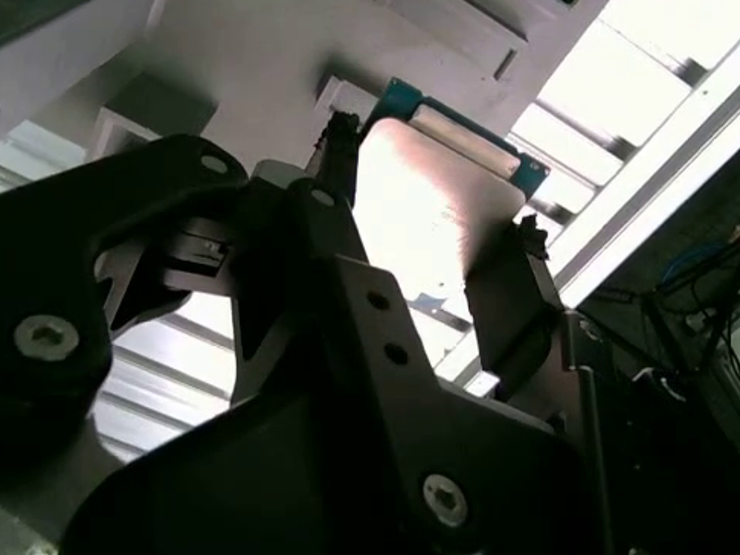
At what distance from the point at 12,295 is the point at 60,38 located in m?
0.113

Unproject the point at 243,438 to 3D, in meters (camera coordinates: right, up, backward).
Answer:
(-0.014, -0.018, -0.069)

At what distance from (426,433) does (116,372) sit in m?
0.326

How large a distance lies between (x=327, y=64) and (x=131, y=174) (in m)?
0.156

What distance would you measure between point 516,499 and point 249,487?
3.2cm

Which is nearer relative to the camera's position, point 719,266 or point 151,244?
point 151,244

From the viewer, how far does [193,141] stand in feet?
0.357

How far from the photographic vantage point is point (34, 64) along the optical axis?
145 millimetres

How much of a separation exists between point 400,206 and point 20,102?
9.7cm

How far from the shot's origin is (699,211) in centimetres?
122.8

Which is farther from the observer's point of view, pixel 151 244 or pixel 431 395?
pixel 151 244

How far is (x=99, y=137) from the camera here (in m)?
0.214

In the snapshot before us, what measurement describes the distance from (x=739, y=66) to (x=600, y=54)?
0.185 feet

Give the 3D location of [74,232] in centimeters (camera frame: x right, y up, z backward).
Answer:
(-3.9, 0.6, -7.9)

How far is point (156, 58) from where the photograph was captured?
236 millimetres

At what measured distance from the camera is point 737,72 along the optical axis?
235 mm

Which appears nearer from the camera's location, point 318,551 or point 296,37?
point 318,551

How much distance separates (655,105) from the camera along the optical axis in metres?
0.245

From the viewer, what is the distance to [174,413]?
37.5 centimetres

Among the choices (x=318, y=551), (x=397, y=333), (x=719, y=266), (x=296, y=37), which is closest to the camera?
(x=318, y=551)

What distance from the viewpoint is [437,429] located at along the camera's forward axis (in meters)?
0.072

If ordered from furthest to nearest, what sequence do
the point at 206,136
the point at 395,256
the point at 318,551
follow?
the point at 206,136
the point at 395,256
the point at 318,551

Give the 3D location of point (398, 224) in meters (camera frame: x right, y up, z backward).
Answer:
(0.007, 0.013, -0.147)
